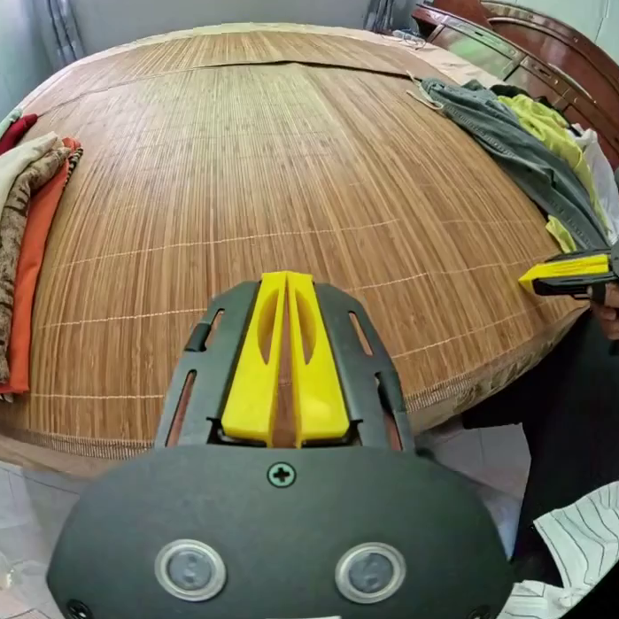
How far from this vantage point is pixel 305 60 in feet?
1.64

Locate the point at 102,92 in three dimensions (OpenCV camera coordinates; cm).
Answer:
(-55.5, -58.3, 35.5)

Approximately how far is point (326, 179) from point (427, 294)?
0.627ft

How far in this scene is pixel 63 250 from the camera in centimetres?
20.3

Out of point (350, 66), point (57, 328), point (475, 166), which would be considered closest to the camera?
point (57, 328)

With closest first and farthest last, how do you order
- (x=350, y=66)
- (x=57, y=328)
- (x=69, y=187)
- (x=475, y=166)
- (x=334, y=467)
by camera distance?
1. (x=334, y=467)
2. (x=57, y=328)
3. (x=69, y=187)
4. (x=475, y=166)
5. (x=350, y=66)

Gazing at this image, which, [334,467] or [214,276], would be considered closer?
[334,467]

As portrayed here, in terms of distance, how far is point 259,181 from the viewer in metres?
0.28

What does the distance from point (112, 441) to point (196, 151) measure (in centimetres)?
36.9

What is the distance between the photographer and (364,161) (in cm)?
32.6

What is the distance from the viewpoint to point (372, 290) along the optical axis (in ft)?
0.81

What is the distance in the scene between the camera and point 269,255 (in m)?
0.24

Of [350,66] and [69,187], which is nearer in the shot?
[69,187]

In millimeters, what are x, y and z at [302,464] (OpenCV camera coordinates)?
(-1, 36, 53)

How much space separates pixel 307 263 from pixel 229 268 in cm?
7.7

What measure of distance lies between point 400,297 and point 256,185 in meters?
0.21

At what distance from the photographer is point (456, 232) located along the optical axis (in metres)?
0.30

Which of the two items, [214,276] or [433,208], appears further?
[433,208]

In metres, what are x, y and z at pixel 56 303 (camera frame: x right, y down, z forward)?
(-0.269, 0.002, 0.181)

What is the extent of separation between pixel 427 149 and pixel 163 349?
20.17 inches

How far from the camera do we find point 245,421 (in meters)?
0.07

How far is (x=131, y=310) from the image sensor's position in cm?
19.8

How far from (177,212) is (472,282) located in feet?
1.17
